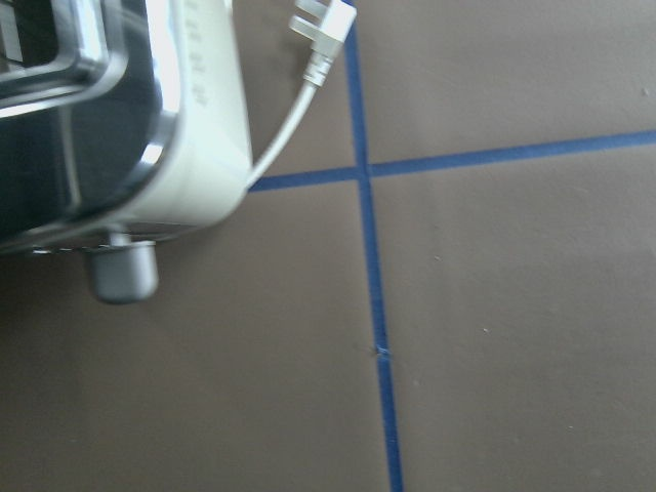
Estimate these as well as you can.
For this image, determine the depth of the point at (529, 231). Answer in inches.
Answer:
13.5in
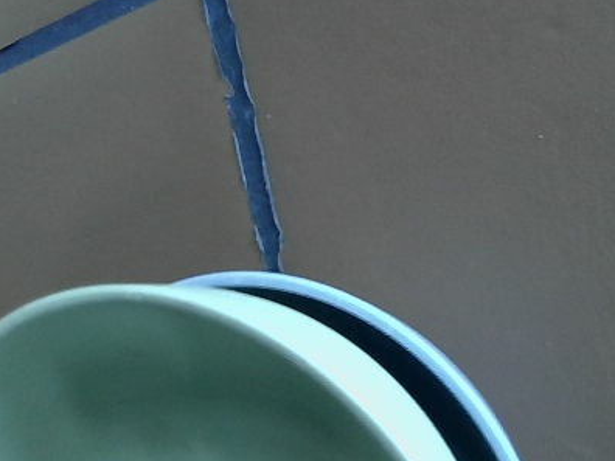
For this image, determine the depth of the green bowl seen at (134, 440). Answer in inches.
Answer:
7.6in
